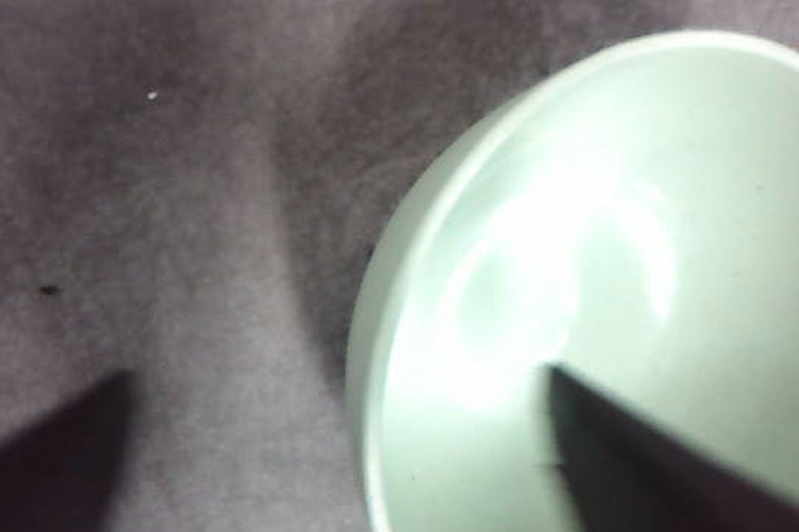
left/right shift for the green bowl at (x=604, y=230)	right: 6.8 centimetres
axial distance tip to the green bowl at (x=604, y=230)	5.8 centimetres
